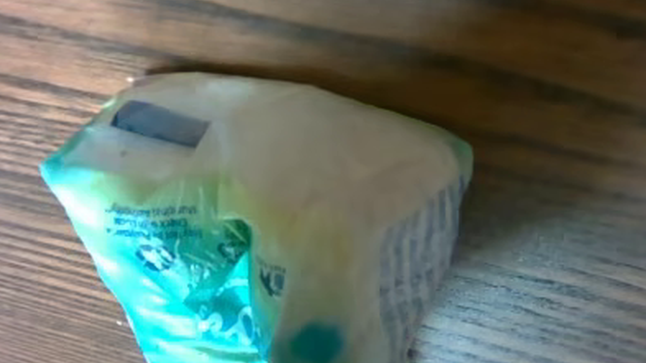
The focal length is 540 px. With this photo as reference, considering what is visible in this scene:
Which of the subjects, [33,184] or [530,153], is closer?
[530,153]

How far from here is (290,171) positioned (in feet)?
0.217

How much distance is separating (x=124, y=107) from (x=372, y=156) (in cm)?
3.8

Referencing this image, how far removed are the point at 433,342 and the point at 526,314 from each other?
2.0cm

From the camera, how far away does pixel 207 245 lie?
0.232 ft

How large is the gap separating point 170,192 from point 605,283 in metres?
0.067

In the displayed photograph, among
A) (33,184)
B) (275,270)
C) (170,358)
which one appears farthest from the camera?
(33,184)

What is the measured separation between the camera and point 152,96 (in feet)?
0.263

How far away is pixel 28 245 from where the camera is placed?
0.406 feet

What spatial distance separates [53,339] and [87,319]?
2.1cm

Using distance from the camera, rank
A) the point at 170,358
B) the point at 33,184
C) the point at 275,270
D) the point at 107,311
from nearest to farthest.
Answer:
the point at 275,270 → the point at 170,358 → the point at 33,184 → the point at 107,311

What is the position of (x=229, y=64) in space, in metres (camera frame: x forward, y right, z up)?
(0.078, -0.013, 0.017)

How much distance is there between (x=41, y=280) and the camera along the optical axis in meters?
0.131

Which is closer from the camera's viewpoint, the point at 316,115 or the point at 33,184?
the point at 316,115

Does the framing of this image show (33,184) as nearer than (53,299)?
Yes

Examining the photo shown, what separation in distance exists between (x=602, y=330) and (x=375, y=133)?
54 mm

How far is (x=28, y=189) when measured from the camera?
0.111m

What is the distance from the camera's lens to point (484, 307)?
9.3 centimetres

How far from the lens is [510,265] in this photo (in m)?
0.085

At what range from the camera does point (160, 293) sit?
7.9 centimetres

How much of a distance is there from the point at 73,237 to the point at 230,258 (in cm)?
6.1

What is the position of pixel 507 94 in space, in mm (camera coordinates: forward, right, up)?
(68, 24, 11)

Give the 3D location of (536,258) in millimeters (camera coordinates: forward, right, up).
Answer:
(83, 34, -12)
